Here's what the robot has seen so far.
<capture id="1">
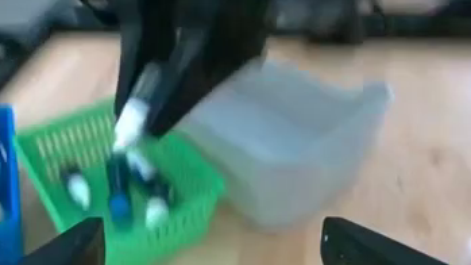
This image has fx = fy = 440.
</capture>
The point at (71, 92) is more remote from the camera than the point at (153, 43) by 24.1 centimeters.
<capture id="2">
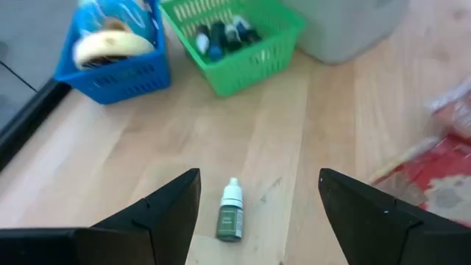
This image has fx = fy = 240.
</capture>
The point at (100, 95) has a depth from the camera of 26.8 centimeters.
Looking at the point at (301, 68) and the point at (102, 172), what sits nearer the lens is the point at (102, 172).
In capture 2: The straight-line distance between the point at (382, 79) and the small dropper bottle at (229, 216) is 21.2 centimeters.
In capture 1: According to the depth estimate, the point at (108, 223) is 33.8 centimeters from the camera.
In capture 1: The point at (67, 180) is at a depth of 35.6 centimeters.
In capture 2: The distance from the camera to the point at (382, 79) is 25.1 centimeters.
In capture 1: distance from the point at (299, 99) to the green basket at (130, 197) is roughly 18.3 centimeters
